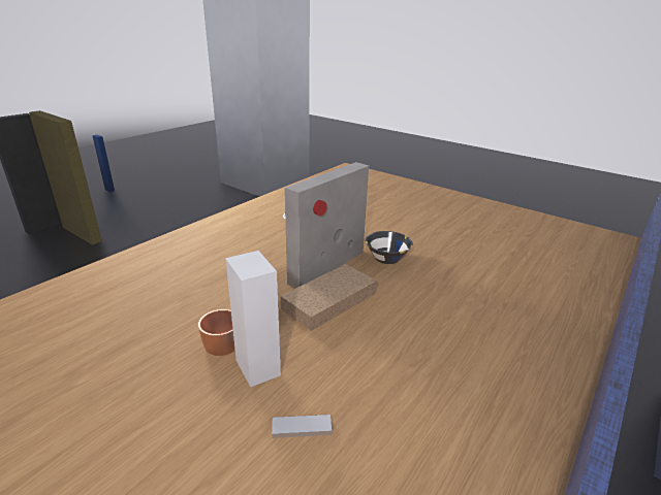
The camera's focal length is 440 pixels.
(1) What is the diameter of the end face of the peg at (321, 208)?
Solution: Roughly 28 millimetres.
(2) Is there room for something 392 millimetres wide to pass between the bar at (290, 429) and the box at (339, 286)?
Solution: No.
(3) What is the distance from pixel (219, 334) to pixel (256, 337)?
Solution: Roughly 94 millimetres.
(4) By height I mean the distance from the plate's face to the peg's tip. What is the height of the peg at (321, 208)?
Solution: Roughly 9 millimetres.
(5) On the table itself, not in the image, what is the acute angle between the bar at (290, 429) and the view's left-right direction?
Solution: Roughly 5 degrees.
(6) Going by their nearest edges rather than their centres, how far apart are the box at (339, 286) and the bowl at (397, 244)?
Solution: Roughly 74 millimetres.
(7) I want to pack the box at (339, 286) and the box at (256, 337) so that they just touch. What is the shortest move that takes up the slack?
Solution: Roughly 87 millimetres.
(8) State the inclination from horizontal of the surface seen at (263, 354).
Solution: Roughly 90 degrees.
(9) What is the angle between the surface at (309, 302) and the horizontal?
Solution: Roughly 0 degrees.
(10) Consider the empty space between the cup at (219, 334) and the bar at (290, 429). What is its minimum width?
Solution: Roughly 149 millimetres.
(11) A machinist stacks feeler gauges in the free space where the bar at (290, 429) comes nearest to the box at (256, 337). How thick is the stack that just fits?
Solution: Roughly 70 millimetres.
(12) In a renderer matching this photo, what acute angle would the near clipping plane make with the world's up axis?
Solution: Roughly 29 degrees.
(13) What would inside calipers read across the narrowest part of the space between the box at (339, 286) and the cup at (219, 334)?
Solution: Roughly 95 millimetres.
